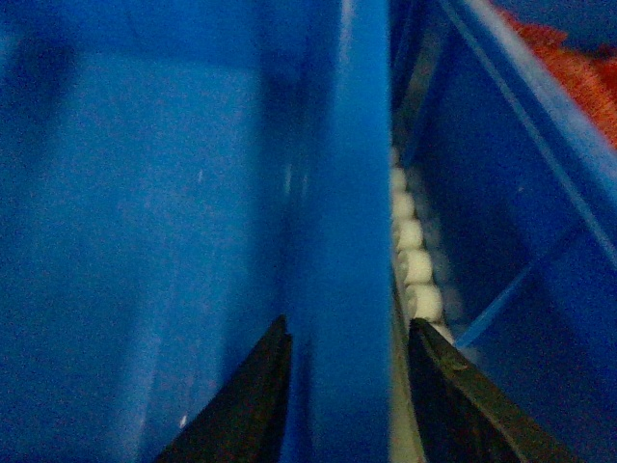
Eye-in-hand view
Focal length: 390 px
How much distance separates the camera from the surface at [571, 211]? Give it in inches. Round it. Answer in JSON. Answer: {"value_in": 6}
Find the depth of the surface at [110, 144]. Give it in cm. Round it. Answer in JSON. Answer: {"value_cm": 26}
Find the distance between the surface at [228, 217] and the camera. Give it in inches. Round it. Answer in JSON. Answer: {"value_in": 10}
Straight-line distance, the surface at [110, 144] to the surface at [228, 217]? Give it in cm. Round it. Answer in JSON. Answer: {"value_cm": 10}
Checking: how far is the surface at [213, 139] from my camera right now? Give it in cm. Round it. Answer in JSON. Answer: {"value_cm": 27}
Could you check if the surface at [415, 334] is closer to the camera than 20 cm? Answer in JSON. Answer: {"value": true}
